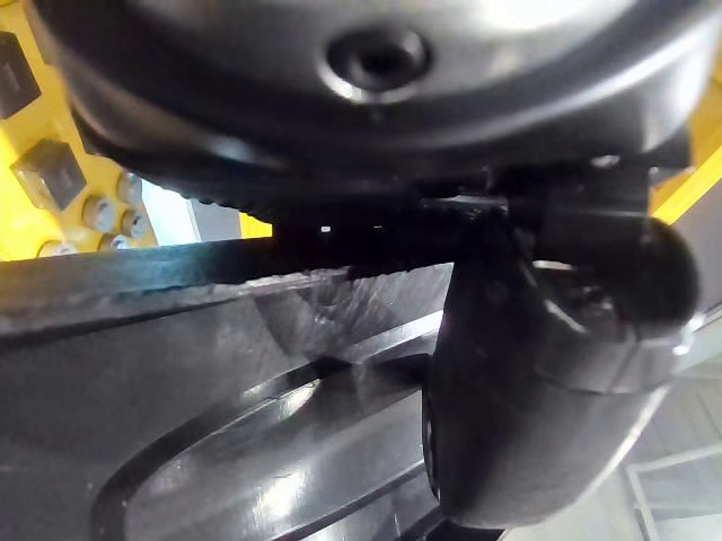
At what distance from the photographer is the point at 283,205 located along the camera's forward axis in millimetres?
65

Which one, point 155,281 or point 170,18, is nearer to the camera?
point 170,18

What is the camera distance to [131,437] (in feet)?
0.224

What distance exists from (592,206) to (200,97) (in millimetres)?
60

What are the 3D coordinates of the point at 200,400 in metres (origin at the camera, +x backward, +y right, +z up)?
(-0.073, -0.038, -0.024)

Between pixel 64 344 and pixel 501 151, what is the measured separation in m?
0.076

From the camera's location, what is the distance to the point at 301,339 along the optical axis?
3.10 inches

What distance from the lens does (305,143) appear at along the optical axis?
0.160ft

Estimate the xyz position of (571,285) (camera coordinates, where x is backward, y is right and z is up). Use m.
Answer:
(-0.052, 0.030, 0.000)

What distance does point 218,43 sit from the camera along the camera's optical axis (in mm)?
41

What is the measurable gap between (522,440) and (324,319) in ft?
0.156

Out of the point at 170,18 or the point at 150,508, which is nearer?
the point at 170,18

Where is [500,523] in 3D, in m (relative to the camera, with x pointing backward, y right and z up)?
(-0.077, 0.028, -0.054)

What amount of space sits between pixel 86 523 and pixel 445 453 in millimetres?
79

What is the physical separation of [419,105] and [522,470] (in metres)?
0.068

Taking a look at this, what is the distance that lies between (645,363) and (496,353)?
0.069ft

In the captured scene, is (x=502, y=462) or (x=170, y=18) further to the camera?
(x=502, y=462)

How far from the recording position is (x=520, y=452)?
0.211 feet

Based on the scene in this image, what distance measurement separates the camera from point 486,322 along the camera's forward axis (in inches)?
2.46

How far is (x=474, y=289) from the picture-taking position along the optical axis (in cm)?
6.6

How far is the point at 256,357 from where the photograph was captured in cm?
7.5
